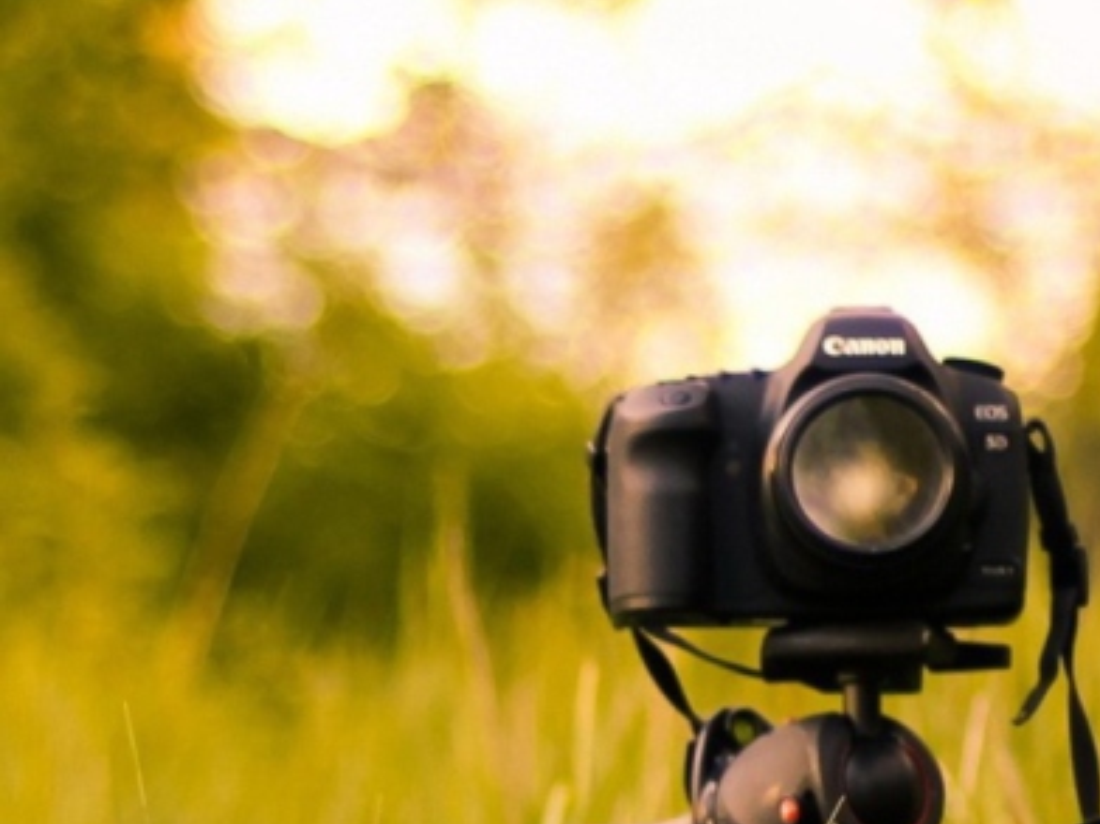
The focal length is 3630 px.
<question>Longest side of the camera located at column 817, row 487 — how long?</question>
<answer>0.15 m, roughly.</answer>
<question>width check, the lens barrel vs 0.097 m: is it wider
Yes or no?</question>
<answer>No.</answer>
